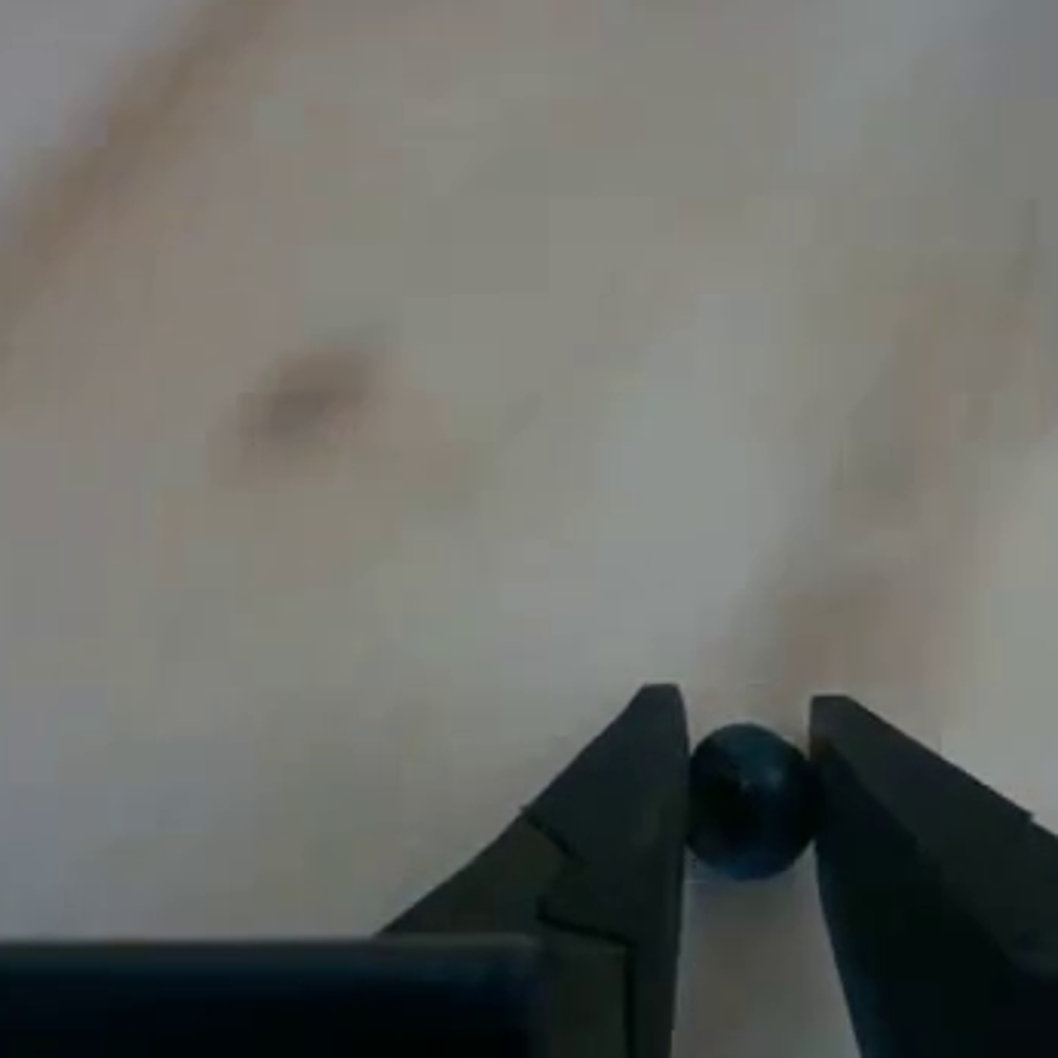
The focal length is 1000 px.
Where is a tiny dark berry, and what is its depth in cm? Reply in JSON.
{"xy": [746, 789], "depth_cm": 9.4}
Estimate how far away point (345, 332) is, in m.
0.12
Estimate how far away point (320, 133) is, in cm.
13.5
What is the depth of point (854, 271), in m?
0.14
